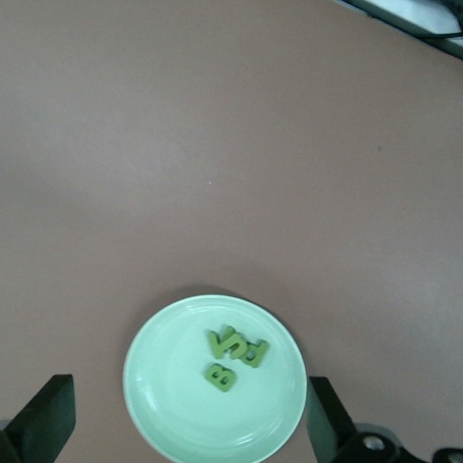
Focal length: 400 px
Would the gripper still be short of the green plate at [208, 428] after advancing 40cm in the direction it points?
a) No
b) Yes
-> a)
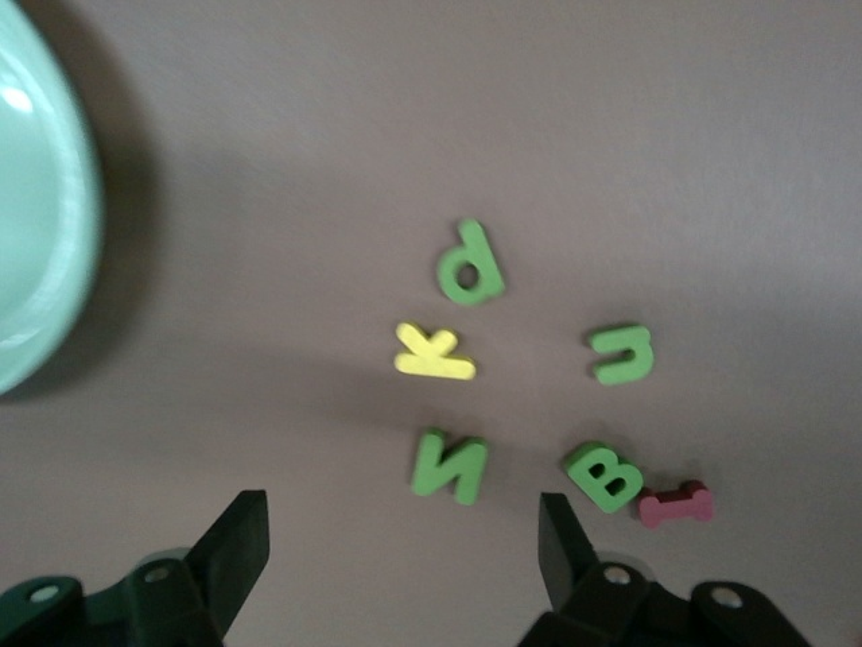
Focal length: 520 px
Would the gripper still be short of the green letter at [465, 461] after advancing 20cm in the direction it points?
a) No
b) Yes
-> a)
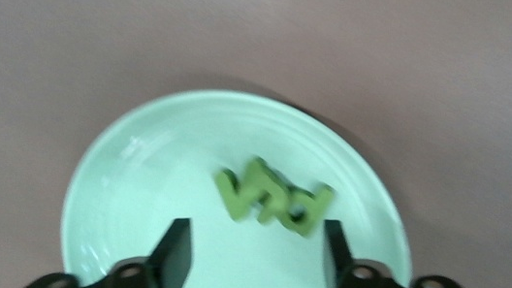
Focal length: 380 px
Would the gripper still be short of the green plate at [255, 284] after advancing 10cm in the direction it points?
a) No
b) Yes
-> a)
